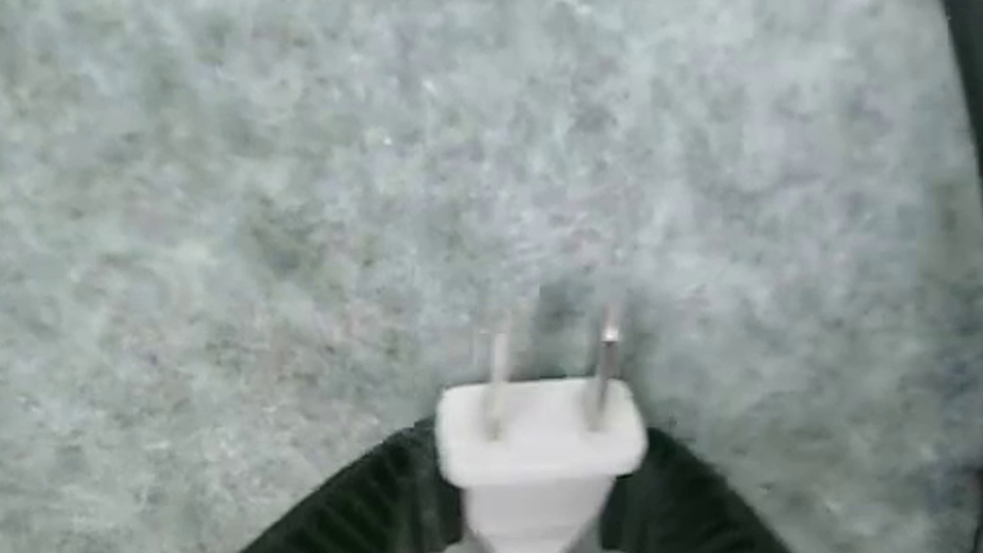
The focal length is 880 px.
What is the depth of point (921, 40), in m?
0.098
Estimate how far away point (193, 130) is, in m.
0.102
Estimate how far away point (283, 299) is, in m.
0.112
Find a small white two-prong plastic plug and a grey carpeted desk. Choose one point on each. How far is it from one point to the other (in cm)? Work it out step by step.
Small white two-prong plastic plug: pixel (534, 455), depth ≈ 10.5 cm
Grey carpeted desk: pixel (206, 128), depth ≈ 10.2 cm
Gap across the image ≈ 5.4 cm
Depth gap = 10.5 - 10.2 = 0.3 cm
Distance = √(gap across the image² + depth gap²) = √(5.4² + 0.3²) = 5.4 cm
